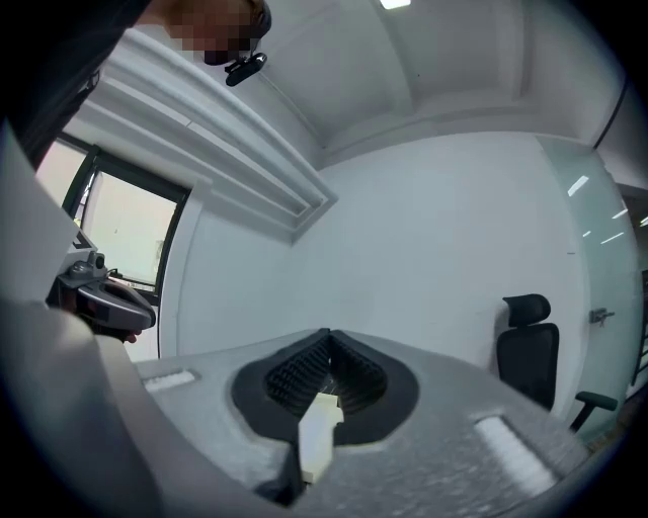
further back: the walls at pixel <435, 234> or point <449, 331> = walls at pixel <435, 234>
depth at point <447, 339> (m) = 0.710
depth order point <191, 189> vs point <382, 166> - farther = point <382, 166>
point <422, 145> depth estimate (m) = 1.129
point <418, 152> to the walls at pixel <435, 234> straight line (m) = 0.844
